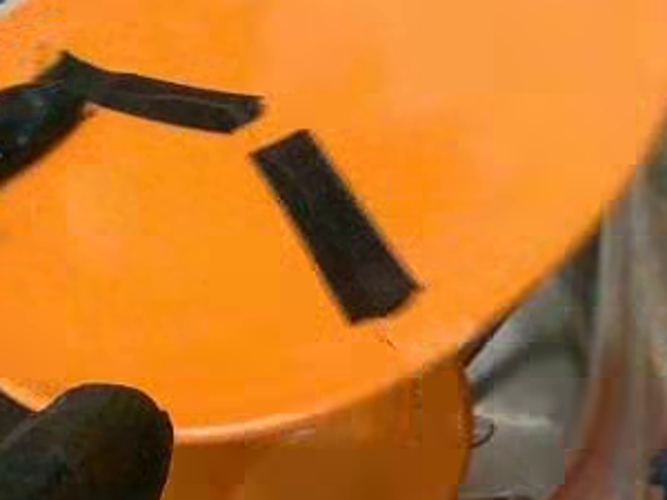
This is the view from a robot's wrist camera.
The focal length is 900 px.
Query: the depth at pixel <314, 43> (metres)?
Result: approximately 0.277 m
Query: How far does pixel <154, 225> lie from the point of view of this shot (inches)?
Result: approximately 9.4 in
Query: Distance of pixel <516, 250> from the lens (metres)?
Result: approximately 0.173 m
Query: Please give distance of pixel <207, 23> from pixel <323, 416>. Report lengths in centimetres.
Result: approximately 18.1 cm
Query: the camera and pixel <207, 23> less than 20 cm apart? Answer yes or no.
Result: no
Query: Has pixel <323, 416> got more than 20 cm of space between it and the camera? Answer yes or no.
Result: no
